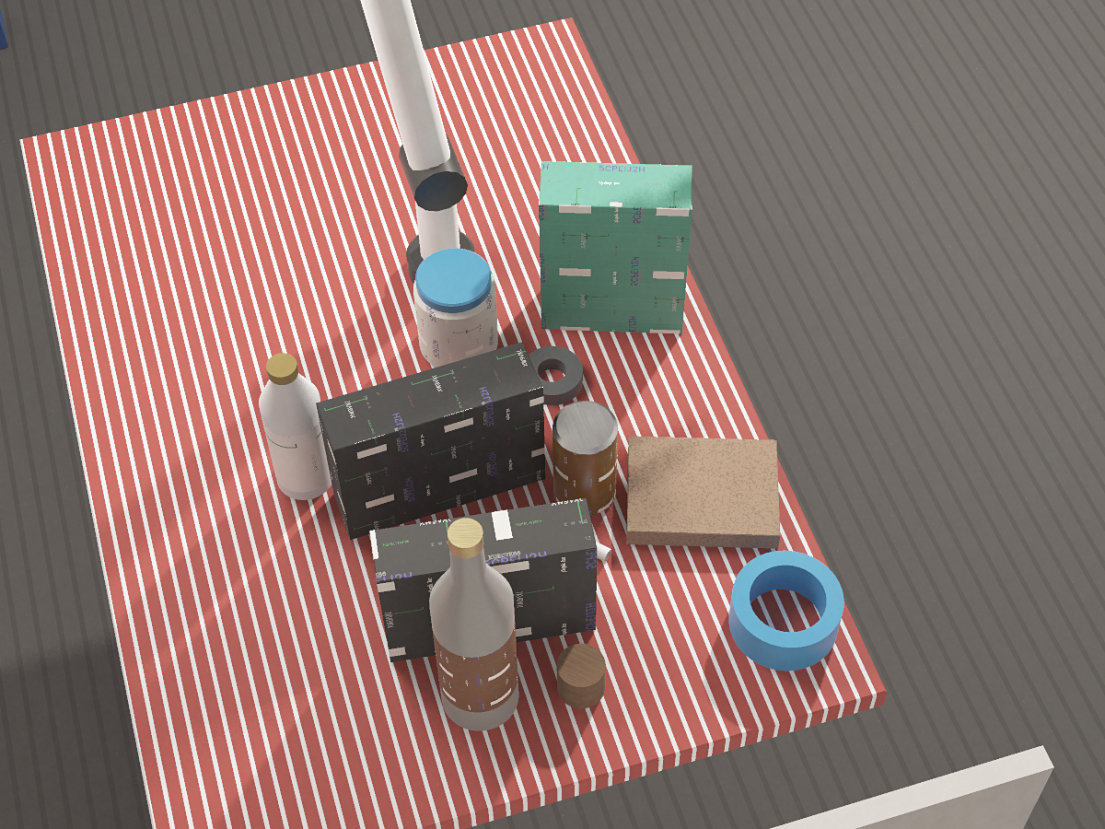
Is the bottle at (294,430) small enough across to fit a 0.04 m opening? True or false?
False.
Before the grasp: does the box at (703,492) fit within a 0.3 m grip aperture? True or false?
True.
